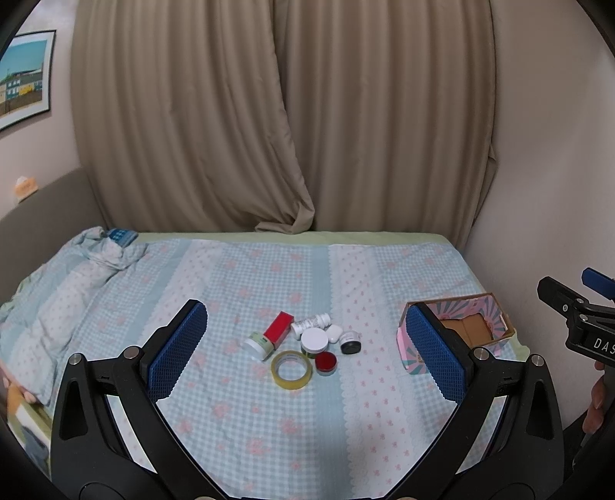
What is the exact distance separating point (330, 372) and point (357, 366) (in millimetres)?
80

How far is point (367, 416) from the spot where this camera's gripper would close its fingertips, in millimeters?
495

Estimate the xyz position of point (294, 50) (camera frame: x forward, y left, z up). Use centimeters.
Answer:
(65.3, 4.4, 70.1)

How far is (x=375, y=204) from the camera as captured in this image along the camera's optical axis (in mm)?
999

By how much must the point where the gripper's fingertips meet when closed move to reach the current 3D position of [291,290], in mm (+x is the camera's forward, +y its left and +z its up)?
(682, 51, -133)

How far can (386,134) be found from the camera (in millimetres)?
846

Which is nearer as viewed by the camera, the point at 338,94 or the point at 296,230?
the point at 338,94

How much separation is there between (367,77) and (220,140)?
2.032 feet

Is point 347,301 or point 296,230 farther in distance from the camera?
point 296,230

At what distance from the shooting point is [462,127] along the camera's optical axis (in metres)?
0.785

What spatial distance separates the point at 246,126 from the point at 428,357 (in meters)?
0.860

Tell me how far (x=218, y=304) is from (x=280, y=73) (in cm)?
86.5

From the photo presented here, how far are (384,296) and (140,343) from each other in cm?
83.1

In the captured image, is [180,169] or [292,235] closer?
[180,169]

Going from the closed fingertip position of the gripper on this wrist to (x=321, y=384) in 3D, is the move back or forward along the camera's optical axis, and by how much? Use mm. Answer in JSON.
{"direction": "forward", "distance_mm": 386}

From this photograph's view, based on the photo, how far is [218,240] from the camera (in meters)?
1.039

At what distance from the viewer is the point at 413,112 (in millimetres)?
807

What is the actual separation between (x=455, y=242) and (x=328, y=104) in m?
0.903

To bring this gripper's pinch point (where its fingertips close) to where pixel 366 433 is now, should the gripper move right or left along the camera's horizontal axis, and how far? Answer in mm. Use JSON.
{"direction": "right", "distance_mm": 134}

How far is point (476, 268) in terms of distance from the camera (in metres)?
0.971

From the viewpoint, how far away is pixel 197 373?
0.518 metres

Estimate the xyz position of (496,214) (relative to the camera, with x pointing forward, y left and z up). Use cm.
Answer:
(82.4, -87.4, 13.0)

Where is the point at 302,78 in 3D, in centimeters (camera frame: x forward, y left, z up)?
(72.9, 1.5, 61.2)

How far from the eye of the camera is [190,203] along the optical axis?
932 millimetres

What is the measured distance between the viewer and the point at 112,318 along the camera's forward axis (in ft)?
2.020
